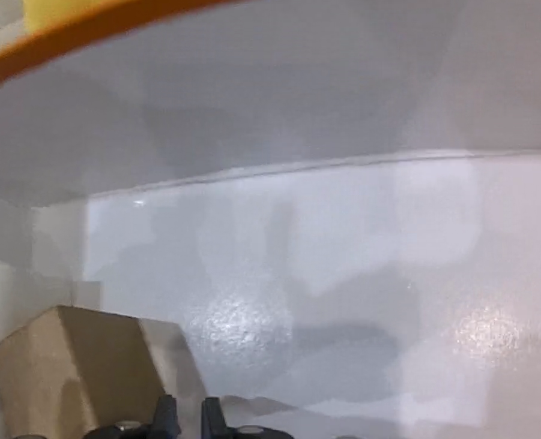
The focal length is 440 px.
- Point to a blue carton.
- I don't see any blue carton in this image.
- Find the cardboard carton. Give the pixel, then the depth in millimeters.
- (82, 366), 135 millimeters
